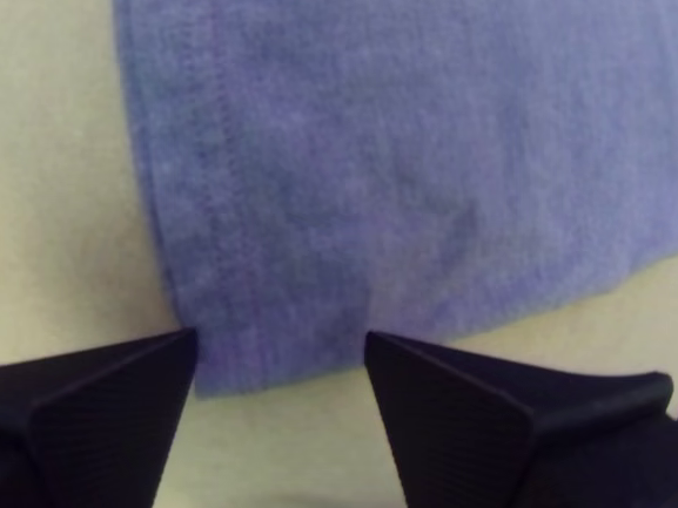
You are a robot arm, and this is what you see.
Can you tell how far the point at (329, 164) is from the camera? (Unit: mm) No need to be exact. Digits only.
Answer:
107
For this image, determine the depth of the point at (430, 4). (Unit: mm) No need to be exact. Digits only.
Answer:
100
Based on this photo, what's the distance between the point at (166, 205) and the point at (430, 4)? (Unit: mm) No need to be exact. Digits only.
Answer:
95
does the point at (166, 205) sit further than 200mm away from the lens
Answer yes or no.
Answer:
no
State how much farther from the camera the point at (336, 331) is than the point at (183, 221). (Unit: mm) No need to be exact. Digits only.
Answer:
22
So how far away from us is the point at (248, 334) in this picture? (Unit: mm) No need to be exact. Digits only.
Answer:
117
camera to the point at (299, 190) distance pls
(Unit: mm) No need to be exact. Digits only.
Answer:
107
